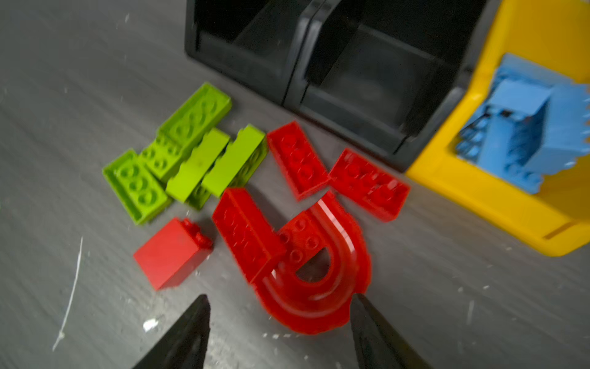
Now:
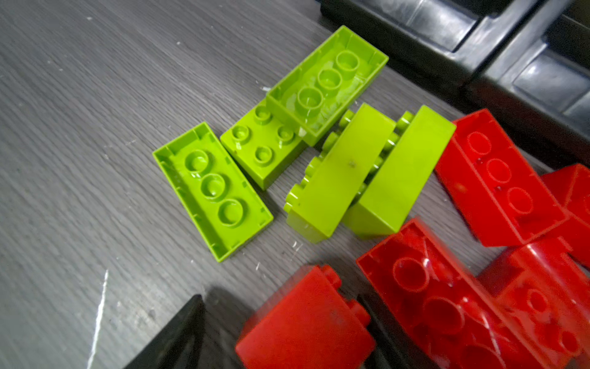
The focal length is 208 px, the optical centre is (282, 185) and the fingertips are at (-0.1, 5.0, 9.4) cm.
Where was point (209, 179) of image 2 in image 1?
[134, 180]
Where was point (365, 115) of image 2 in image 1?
[210, 135]
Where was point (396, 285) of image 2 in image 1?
[224, 224]
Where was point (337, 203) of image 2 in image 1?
[190, 184]
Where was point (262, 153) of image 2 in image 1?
[159, 162]
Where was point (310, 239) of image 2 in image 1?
[191, 207]
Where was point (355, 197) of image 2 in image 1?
[200, 180]
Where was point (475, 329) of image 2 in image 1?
[248, 238]
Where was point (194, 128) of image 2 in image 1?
[126, 153]
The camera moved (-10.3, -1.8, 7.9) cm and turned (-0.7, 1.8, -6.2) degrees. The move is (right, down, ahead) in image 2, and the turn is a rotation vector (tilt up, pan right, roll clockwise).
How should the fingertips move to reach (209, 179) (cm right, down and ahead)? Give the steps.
In image 1: (134, 180)
Lens distortion: small
Corrected for the turn = (134, 180) rotated by (0.7, -1.8, 6.2) degrees = (125, 161)
Shift in x = 125 - 209 = -84 px
Pixels from centre = 125 - 282 = -157 px
Depth = (focal length * move right - pixels from centre * move ahead) / shift = (208 * (-10.3) - (-157) * 7.9) / (-84) = (-2142.4 - (-1240.3)) / (-84) = -902.1 / (-84) = 10.7 cm
Right of the camera = (x - centre x) * depth / focal length = (209 - 282) * 10.7 / 208 = -3.8 cm
Down from the camera = (y - centre y) * depth / focal length = (179 - 185) * 10.7 / 208 = -0.3 cm
Offset = (right, down, depth) - fingertips = (-3.8, -0.3, 10.7) - (-0.1, 5.0, 9.4) = (-3.7, -5.3, 1.3) cm
If I closed now, would that point be between the fingertips? no
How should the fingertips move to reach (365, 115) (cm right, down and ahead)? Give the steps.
In image 1: (210, 135)
Lens distortion: small
Corrected for the turn = (210, 135) rotated by (0.7, -1.8, 6.2) degrees = (208, 124)
Shift in x = 208 - 365 = -157 px
Pixels from centre = 208 - 282 = -74 px
Depth = (focal length * move right - pixels from centre * move ahead) / shift = (208 * (-10.3) - (-74) * 7.9) / (-157) = (-2142.4 - (-584.6)) / (-157) = -1557.8 / (-157) = 9.9 cm
Right of the camera ~ 4.0 cm
Down from the camera ~ -3.1 cm
Offset = (right, down, depth) - fingertips = (4.0, -3.1, 9.9) - (-0.1, 5.0, 9.4) = (4.1, -8.1, 0.5) cm
If I closed now, would that point be between the fingertips? no
